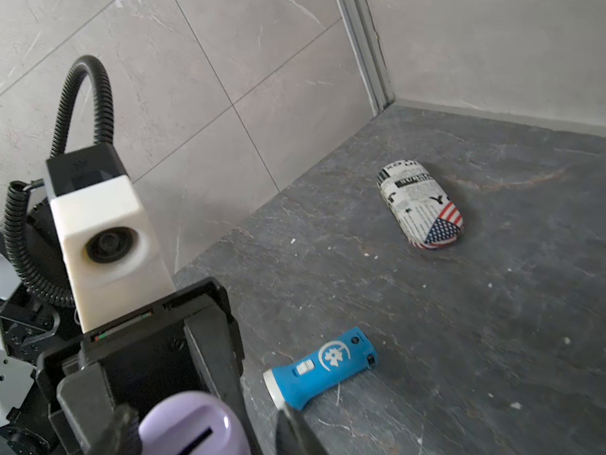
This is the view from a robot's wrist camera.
Question: Need to know the nearer one: the spot at (260, 232) or the spot at (605, 118). Answer in JSON.
Answer: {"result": "spot at (605, 118)"}

Question: Is the spot at (368, 8) more in the foreground than the spot at (434, 172)? Answer in JSON.
Answer: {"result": false}

Question: Q: distance between the spot at (434, 172) and the spot at (260, 232)? In cm, please. Answer in JSON.
Answer: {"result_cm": 28.6}

Question: I want the depth gap: how far behind the spot at (480, 215) is the spot at (233, 59)? In cm, please. Answer in JSON.
Answer: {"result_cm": 16.2}

Question: Estimate the camera's range to the spot at (369, 10). In cm, please. Answer in JSON.
Answer: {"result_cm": 69.6}

Question: What distance is there between the spot at (605, 118) and the spot at (368, 8)? In cm, please. Answer in JSON.
Answer: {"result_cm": 39.2}

